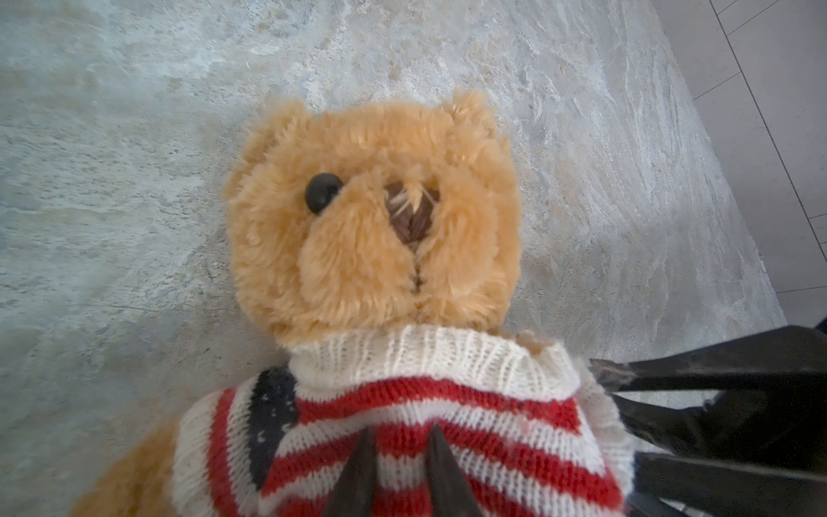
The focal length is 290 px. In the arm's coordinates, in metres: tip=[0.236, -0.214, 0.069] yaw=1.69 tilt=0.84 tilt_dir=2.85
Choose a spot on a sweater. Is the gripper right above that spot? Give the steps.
Sweater: pixel (523, 413)
Where the gripper would land: (396, 442)
Offset right in the image ≈ 0.030 m
Offset up in the image ≈ 0.008 m
Image right, in the arm's axes = (cos(yaw), sin(yaw)) = (cos(1.69), sin(1.69)) = (-0.119, 0.993)
Image up, in the arm's axes = (-sin(yaw), cos(yaw)) = (-0.993, -0.119)
Move = offset right · image right + offset up · image up = 0.030 · (-0.119, 0.993) + 0.008 · (-0.993, -0.119) = (-0.012, 0.029) m
Goal = tip + move = (0.236, -0.214) + (-0.012, 0.029) = (0.224, -0.185) m
Length of the move = √((-0.012)² + 0.029²) = 0.031 m
Lined up (within 0.02 m)? 0.031 ≥ 0.02, so no
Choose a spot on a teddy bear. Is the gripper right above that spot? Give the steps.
Teddy bear: pixel (371, 196)
Where the gripper would land: (396, 442)
Offset right in the image ≈ -0.017 m
Offset up in the image ≈ 0.069 m
Image right, in the arm's axes = (cos(yaw), sin(yaw)) = (cos(1.69), sin(1.69)) = (-0.119, 0.993)
Image up, in the arm's axes = (-sin(yaw), cos(yaw)) = (-0.993, -0.119)
Move = offset right · image right + offset up · image up = -0.017 · (-0.119, 0.993) + 0.069 · (-0.993, -0.119) = (-0.066, -0.025) m
Goal = tip + move = (0.236, -0.214) + (-0.066, -0.025) = (0.170, -0.239) m
Length of the move = √((-0.066)² + (-0.025)²) = 0.071 m
Lined up (within 0.02 m)? 0.071 ≥ 0.02, so no
